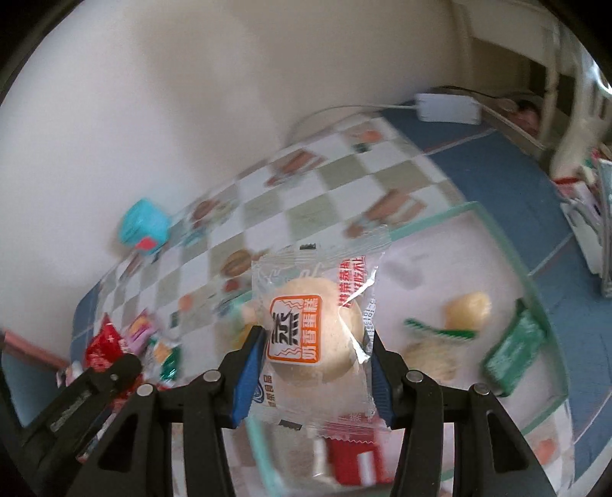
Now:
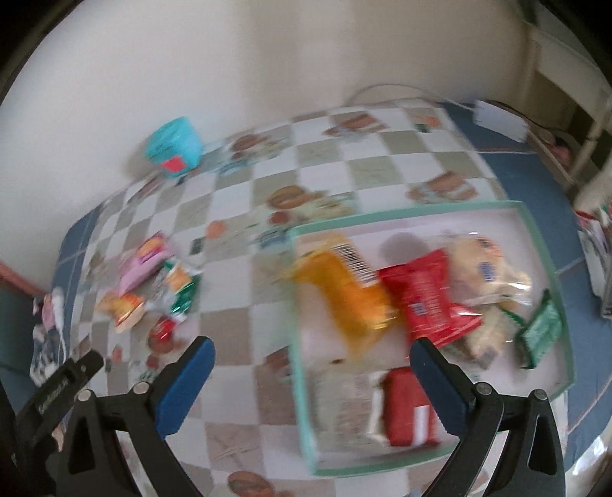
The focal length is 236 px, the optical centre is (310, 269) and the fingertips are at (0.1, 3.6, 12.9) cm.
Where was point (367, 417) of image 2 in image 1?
[311, 463]
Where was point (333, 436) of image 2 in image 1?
[291, 476]
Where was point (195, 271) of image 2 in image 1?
[173, 344]
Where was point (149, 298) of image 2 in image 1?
[144, 368]
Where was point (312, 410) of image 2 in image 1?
[273, 455]
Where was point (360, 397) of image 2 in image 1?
[302, 446]
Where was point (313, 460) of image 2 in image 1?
[277, 495]
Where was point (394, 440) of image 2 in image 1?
[342, 481]
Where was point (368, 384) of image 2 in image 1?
[307, 436]
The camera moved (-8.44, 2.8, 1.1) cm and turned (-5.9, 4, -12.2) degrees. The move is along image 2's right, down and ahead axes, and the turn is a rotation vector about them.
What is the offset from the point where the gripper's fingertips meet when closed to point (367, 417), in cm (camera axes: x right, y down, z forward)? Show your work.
In image 1: (311, 463)
Lens distortion: too large to triangulate
Depth by eye: about 15.0 cm
Right of the camera: about 4.3 cm
Down from the camera: about 11.3 cm
Offset = (right, down, depth) - fingertips = (4.3, 11.3, 15.0) - (0.1, 3.6, 12.9) = (4.2, 7.7, 2.1) cm
Between the fingers? no
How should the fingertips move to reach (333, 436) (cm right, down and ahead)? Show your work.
In image 1: (291, 476)
Lens distortion: too large to triangulate
Depth by eye: about 15.8 cm
Right of the camera: about 1.9 cm
Down from the camera: about 13.7 cm
Offset = (right, down, depth) - fingertips = (1.9, 13.7, 15.8) - (0.1, 3.6, 12.9) = (1.8, 10.1, 2.9) cm
Between the fingers? no
